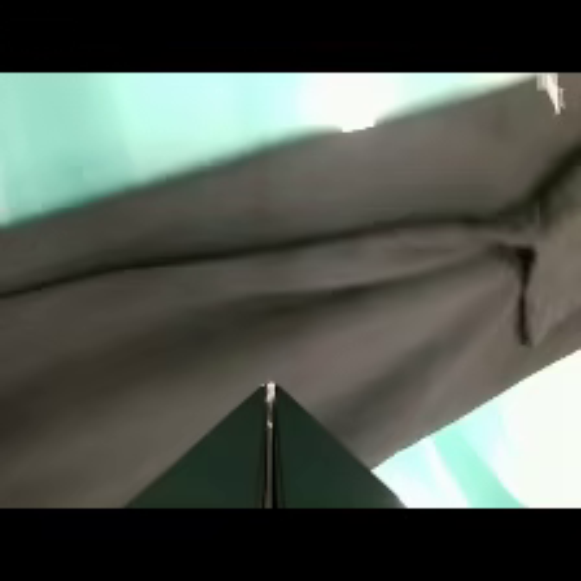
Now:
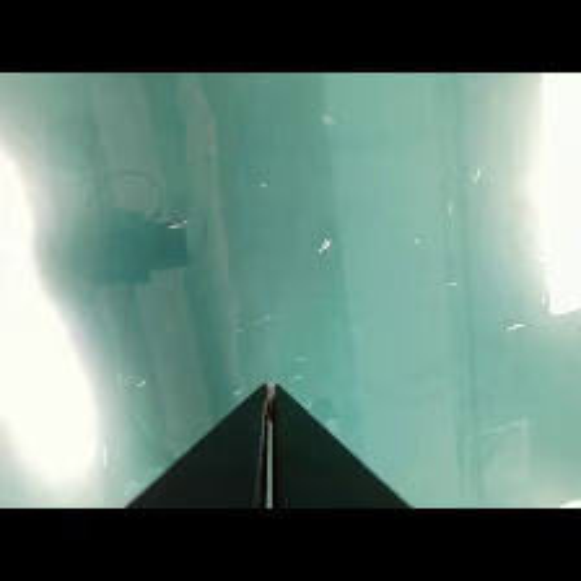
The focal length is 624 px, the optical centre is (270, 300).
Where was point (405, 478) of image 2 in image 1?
out of view
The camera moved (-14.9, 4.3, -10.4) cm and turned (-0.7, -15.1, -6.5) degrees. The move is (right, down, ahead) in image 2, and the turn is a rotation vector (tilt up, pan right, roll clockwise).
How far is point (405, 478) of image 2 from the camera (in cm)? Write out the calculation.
Match in image 1: out of view, so can't triangulate
Depth: about 37.4 cm
